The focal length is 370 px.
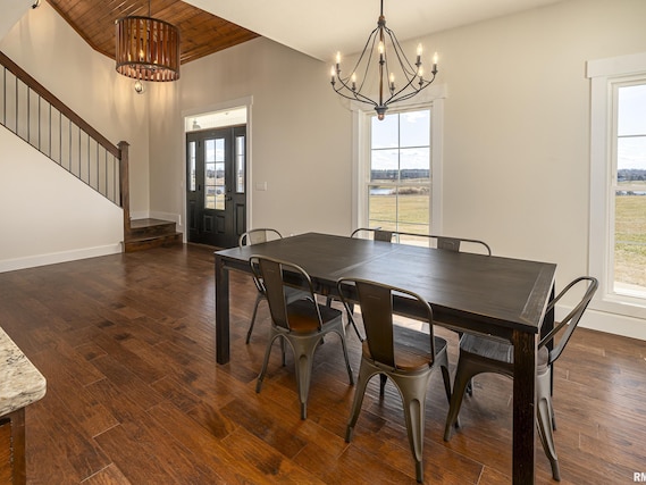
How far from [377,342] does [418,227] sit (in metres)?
2.79

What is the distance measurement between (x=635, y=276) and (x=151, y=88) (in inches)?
323

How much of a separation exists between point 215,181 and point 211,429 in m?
5.40

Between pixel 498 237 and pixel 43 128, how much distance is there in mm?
7142

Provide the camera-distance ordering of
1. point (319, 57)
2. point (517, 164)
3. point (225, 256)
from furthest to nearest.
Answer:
point (319, 57), point (517, 164), point (225, 256)

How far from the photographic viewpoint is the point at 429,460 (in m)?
1.78

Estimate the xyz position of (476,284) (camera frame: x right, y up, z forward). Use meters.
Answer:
(0.78, -0.22, 1.95)

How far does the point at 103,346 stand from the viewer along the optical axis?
2844mm

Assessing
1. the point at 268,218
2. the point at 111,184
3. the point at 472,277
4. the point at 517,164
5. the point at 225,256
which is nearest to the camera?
the point at 472,277

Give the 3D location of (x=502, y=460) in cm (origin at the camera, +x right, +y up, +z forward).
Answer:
(84, -102, 179)

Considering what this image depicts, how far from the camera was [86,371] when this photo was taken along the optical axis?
2.48 metres

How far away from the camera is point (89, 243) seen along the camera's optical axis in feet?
19.2

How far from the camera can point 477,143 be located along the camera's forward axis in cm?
385

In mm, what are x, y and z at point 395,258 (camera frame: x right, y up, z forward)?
(488, -107, 2550)

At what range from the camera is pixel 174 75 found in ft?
13.7

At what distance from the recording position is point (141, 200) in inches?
302

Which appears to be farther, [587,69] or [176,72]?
[176,72]

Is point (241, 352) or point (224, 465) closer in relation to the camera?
point (224, 465)

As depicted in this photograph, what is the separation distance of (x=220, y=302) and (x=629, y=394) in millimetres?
2654

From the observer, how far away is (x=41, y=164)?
17.0ft

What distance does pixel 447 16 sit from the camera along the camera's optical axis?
361 centimetres

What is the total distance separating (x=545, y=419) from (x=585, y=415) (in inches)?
26.8

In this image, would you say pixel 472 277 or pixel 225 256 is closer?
pixel 472 277
